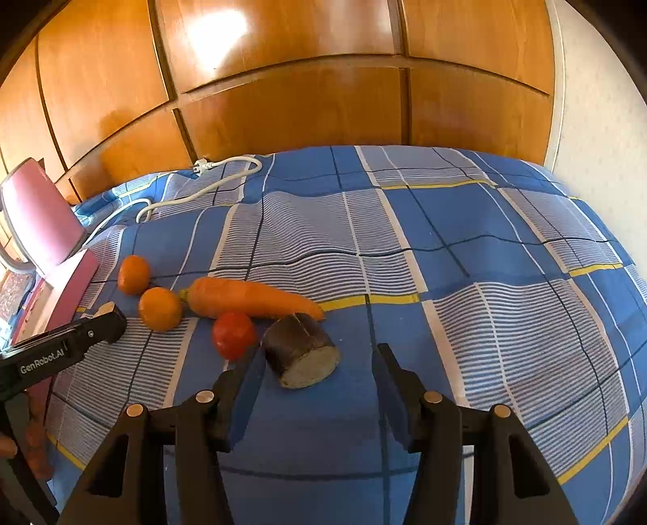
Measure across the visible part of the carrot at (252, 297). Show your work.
Actual span: about 2.2 cm
Endpoints: (251, 316), (253, 281)
Apparent span = sqrt((253 - 251)^2 + (316 - 281)^2) = 35 px
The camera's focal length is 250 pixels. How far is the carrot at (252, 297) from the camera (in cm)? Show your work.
Depth = focal length * actual span / apparent span = 250 * 2.2 / 35 = 15.7 cm
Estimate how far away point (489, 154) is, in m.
0.323
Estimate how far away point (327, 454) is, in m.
0.099
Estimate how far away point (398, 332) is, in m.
0.144
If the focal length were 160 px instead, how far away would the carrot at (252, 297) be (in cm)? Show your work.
Depth = focal length * actual span / apparent span = 160 * 2.2 / 35 = 10.1 cm
